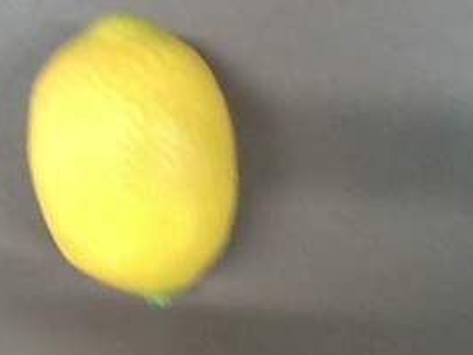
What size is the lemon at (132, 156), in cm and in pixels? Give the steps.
Real size ≈ 8.1 cm
Endpoints: (132, 16), (132, 290)
Apparent size = 290 - 16 = 274 px
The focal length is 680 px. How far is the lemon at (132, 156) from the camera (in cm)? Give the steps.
Depth = focal length × real size / apparent size = 680 × 8.1 / 274 = 20.1 cm
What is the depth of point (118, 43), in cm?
19.3
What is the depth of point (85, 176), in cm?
18.8
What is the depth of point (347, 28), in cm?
23.3
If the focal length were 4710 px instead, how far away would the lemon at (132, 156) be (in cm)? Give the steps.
Depth = focal length × real size / apparent size = 4710 × 8.1 / 274 = 139.2 cm
